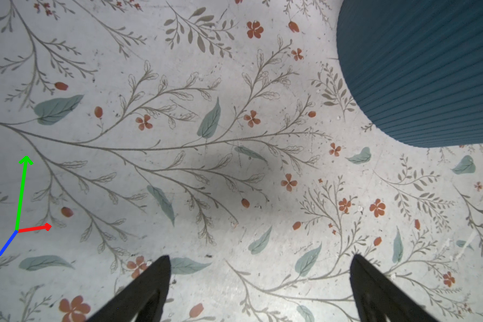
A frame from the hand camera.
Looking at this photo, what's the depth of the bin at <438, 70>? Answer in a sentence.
The bin at <438, 70> sits about 11.3 cm away.
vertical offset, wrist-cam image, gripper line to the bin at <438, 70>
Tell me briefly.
Roughly 8.5 cm up.
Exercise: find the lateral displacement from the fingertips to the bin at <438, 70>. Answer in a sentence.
That's 11.3 cm to the right.
